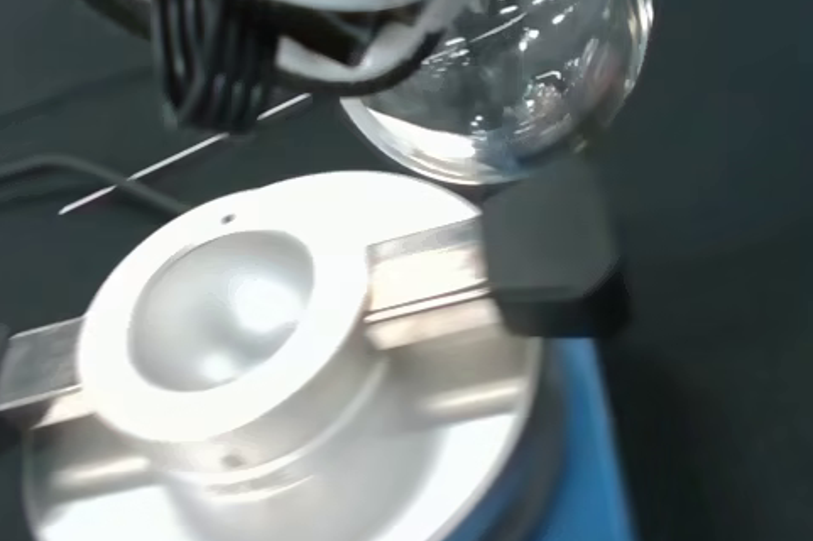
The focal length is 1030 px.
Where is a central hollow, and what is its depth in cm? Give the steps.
Pixel: (218, 311)
Edges: (134, 361), (310, 256)
Size in the image = √((310 - 134)² + (361 - 256)²) = 205 px
True size ≈ 5.0 cm
Distance = focal length · true size / size in the image = 1030 · 5.0 / 205 = 25.1 cm
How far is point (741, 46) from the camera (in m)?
0.419
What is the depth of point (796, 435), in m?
0.308
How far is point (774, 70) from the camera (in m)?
0.405
